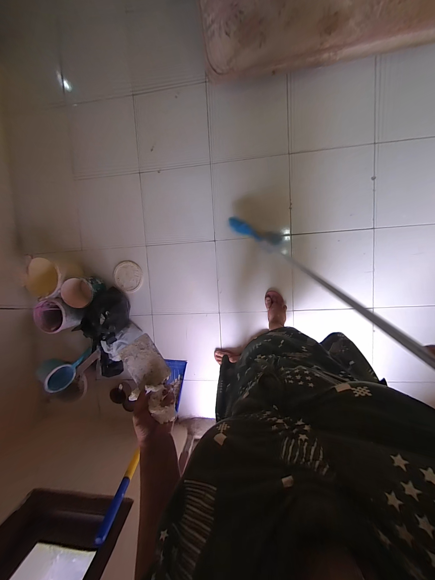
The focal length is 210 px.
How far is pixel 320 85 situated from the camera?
0.909 m

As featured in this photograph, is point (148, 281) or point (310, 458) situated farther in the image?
point (148, 281)

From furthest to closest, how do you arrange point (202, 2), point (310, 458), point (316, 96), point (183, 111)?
1. point (183, 111)
2. point (316, 96)
3. point (202, 2)
4. point (310, 458)

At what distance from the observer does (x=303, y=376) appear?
336 mm

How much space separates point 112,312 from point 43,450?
74.3 cm

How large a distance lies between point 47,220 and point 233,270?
41.56 inches

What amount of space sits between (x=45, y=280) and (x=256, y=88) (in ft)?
4.398

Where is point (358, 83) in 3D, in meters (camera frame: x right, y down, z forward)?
(0.607, -0.887, 0.899)

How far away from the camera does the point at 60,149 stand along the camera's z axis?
3.814 ft

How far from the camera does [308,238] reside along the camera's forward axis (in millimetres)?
1038

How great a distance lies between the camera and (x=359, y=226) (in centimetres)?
100.2

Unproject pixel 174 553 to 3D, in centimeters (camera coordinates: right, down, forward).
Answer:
(-3.7, 23.2, 18.4)

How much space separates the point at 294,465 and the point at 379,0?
4.575ft

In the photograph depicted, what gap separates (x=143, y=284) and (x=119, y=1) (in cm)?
143.7

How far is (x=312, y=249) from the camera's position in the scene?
1.040m

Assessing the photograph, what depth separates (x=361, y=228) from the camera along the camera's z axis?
1.001 meters

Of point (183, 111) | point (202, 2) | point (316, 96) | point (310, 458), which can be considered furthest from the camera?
point (183, 111)

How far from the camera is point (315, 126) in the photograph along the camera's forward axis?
985 millimetres

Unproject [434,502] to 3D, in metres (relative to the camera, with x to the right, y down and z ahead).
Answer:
(0.136, 0.133, 0.131)

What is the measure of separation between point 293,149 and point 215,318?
936 millimetres

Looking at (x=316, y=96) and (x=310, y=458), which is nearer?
(x=310, y=458)

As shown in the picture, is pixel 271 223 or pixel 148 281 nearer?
pixel 271 223

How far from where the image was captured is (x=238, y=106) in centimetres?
97.1
